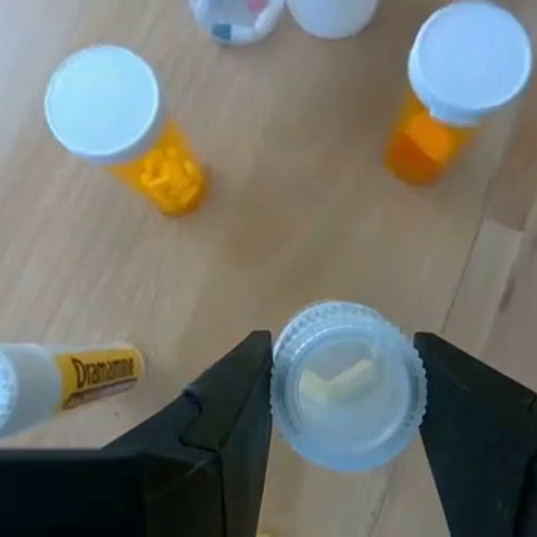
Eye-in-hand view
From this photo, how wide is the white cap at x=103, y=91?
26mm
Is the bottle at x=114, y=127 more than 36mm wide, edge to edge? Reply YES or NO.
NO
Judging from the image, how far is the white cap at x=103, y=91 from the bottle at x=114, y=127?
9mm
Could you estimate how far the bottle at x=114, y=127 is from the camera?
109mm
